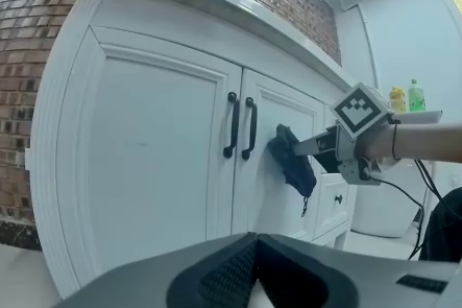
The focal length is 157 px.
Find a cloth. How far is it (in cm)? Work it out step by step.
Pixel: (291, 164)
Opposite edges: (276, 133), (310, 195)
Size in pixels = √((310 - 276)² + (195 - 133)²) = 71 px
Actual size ≈ 15.9 cm
Distance = focal length × actual size / size in pixels = 157 × 15.9 / 71 = 35.2 cm
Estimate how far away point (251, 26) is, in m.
0.295
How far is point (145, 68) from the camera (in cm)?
20.5
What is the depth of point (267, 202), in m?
0.361
